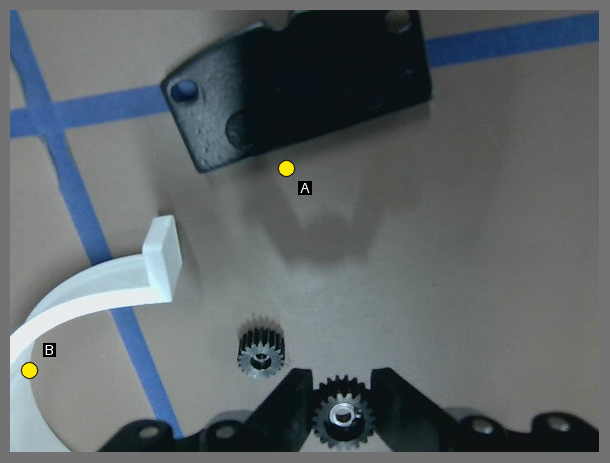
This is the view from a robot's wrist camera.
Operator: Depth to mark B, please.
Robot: Maybe 19.9 centimeters.
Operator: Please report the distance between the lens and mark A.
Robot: Approximately 16.6 centimeters.
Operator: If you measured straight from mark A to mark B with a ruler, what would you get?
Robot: I get 15.5 centimeters.
